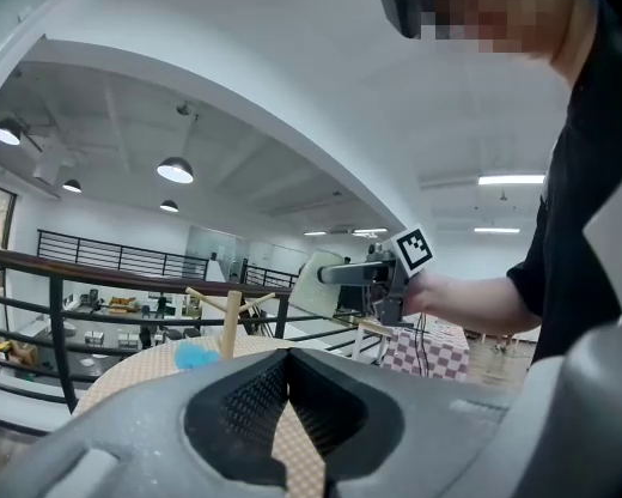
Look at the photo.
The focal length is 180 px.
How far back from the lens is the surface at (403, 205)? (Unit: metres) Round it. Just the number. -> 3.0
How far back from the lens is the surface at (366, 161)? (Unit: metres) Round it. Just the number. -> 2.0
How far back from the lens is the surface at (201, 114)? (Unit: metres) Round it. Just the number. -> 2.5
How far back from the lens is the surface at (217, 241)? (Unit: metres) Round it. Just the number. -> 6.5
How far back from the lens is the surface at (175, 151)? (Unit: metres) Round it. Just the number. -> 3.4
How far back from the lens is the surface at (261, 177)? (Unit: metres) Round it. Just the number. -> 5.0
Are the camera and the tree seen at (229, 315) separated by more than 0.1 m? Reply YES or NO. -> YES
How far is the surface at (366, 161) away from the surface at (175, 151)? (Unit: metres) Round it. Just the number. -> 4.4
